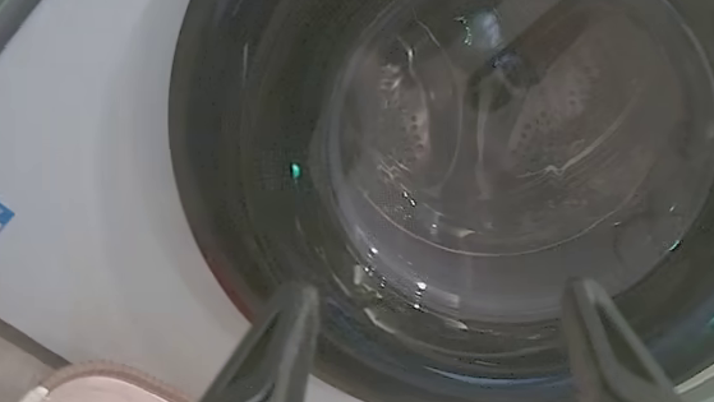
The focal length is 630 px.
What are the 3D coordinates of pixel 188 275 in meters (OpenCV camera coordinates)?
(-0.140, 0.063, 0.557)

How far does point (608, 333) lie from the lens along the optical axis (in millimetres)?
88

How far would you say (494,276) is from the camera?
54.6cm

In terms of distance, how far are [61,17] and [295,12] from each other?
0.16 metres

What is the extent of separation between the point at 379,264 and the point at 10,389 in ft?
1.18

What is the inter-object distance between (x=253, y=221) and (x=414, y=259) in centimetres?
14.9

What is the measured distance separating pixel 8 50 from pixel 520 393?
0.47 meters

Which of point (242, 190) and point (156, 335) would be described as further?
point (156, 335)

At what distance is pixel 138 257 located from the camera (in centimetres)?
55.5

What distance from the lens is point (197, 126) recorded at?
1.459ft

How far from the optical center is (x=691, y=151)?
1.467 feet

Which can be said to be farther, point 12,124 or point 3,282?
point 3,282

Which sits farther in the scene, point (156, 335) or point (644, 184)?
point (156, 335)

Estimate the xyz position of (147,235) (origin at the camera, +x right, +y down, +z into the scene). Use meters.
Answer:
(-0.168, 0.029, 0.541)

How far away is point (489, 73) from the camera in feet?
1.50

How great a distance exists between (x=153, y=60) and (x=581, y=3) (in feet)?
0.96

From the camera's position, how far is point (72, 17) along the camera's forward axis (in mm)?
452

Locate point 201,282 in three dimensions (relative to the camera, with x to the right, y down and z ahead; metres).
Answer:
(-0.131, 0.070, 0.559)

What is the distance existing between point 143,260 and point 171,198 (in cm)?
7.2

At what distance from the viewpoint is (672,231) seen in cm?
48.4

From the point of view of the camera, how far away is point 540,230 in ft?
1.70
